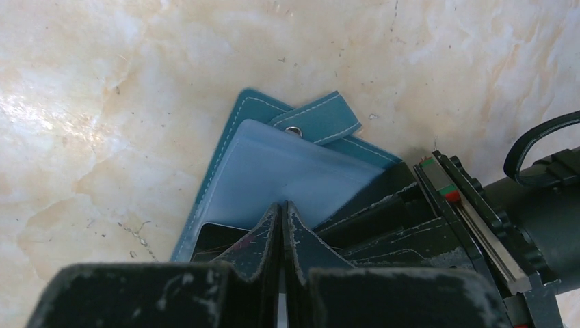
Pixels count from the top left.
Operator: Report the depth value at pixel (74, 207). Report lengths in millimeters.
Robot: 124mm
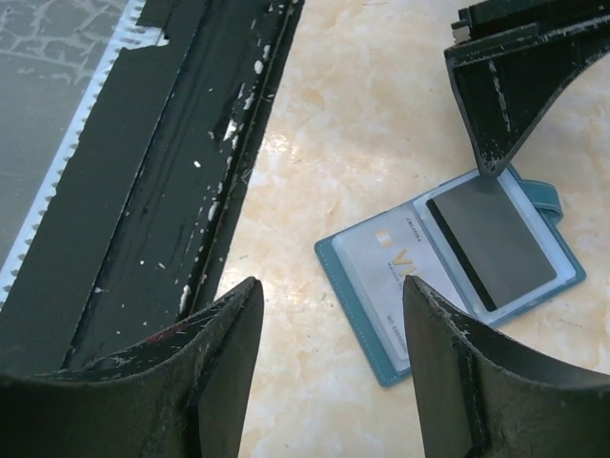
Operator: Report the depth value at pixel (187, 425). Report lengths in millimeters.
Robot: 78mm
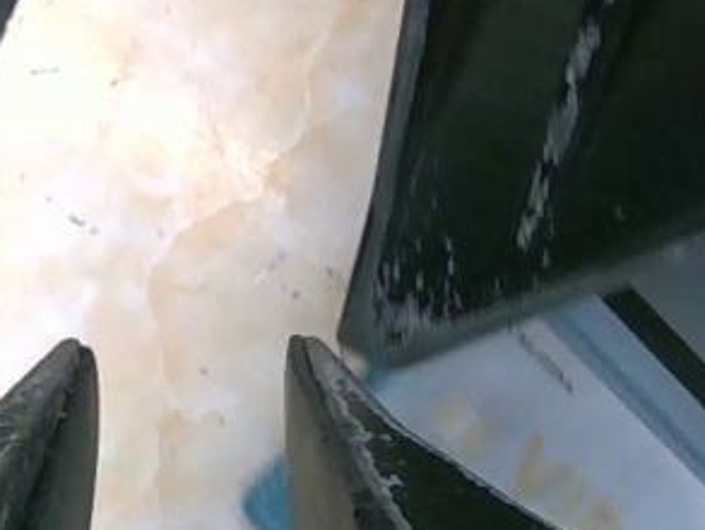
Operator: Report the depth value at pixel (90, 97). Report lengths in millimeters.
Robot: 210mm
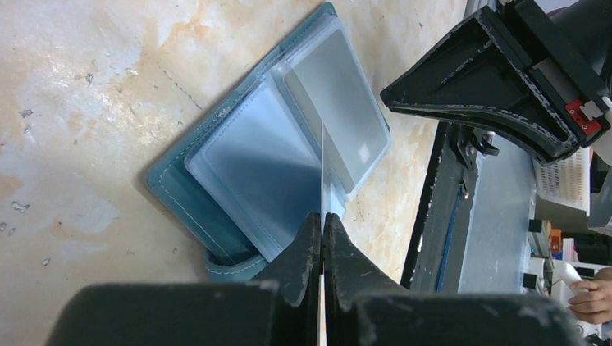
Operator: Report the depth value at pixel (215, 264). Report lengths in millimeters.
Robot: 157mm
